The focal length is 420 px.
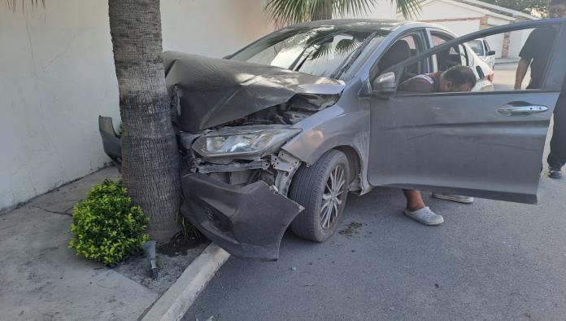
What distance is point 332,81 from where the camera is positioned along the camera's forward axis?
3.36m

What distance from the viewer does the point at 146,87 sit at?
2.91 meters

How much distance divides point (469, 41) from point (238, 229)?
2558 mm

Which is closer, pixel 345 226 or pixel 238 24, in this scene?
pixel 345 226

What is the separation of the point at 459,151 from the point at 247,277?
6.46 feet

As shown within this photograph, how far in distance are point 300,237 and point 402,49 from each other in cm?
213

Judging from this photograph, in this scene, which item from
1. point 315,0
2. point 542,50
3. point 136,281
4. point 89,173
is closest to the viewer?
point 136,281

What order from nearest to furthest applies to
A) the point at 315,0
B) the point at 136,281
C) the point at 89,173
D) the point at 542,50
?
the point at 136,281 → the point at 542,50 → the point at 89,173 → the point at 315,0

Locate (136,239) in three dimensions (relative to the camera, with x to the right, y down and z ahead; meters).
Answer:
(-1.03, 0.56, 2.91)

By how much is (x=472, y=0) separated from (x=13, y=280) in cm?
3017

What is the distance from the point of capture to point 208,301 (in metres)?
2.74

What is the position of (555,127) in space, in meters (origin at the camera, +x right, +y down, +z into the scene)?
(3.26, -0.40, 4.98)

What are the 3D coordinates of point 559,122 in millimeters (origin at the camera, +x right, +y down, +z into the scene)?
(3271, -448, 4918)

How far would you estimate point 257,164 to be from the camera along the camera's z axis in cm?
285

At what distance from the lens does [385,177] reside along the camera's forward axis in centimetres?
369

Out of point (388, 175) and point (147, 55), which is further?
point (388, 175)

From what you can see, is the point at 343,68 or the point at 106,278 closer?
the point at 106,278

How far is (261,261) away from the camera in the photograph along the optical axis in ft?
10.1

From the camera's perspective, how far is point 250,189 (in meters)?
2.71

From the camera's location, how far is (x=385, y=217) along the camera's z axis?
159 inches

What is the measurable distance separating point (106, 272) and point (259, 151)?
132 cm

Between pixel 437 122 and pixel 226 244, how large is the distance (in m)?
1.97

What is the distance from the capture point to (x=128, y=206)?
3029mm
